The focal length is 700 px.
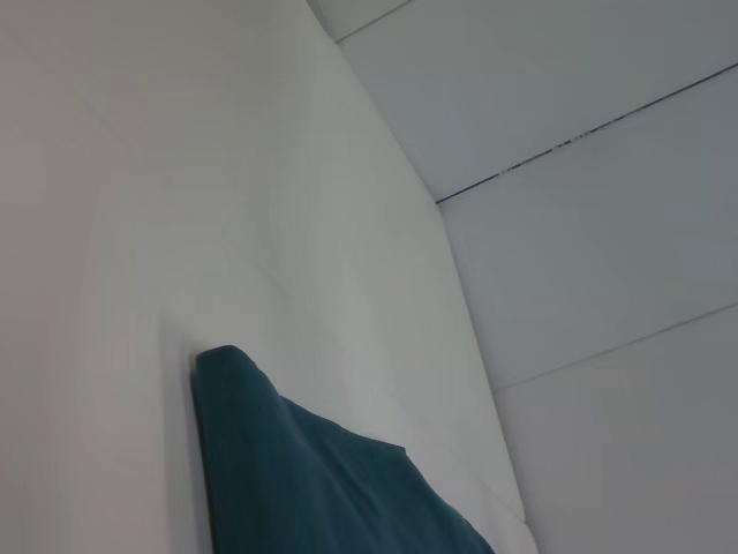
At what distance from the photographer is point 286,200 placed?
0.552 metres

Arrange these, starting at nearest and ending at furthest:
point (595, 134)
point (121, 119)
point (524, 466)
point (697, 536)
point (121, 119)
point (697, 536)
point (524, 466)
point (595, 134)

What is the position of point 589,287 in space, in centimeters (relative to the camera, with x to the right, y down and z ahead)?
(33.8, 0.9, 104.3)

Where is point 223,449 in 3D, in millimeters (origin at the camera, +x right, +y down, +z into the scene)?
(-63, 76, 321)

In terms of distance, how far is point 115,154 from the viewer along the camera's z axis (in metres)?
0.349

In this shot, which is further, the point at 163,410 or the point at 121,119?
the point at 121,119

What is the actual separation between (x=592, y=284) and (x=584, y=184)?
0.187 meters

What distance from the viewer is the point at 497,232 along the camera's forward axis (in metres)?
1.181

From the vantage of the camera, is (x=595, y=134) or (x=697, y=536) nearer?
(x=697, y=536)

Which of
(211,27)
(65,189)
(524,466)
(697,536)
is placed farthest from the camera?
(524,466)

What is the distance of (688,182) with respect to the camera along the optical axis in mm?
1041

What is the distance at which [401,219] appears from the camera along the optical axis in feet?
3.054

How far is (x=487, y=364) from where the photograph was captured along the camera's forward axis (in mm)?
1072

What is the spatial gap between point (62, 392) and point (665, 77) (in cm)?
109.3

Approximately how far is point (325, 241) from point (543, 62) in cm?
62.4

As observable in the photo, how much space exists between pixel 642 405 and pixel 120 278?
2.584 ft

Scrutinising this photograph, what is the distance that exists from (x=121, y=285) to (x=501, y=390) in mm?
807

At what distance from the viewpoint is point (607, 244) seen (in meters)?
1.064

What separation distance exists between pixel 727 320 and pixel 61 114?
0.862 meters

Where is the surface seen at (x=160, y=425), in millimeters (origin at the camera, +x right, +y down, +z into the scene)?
(-83, 60, 295)

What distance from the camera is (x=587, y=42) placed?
1.043m

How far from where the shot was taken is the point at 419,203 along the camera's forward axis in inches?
43.15
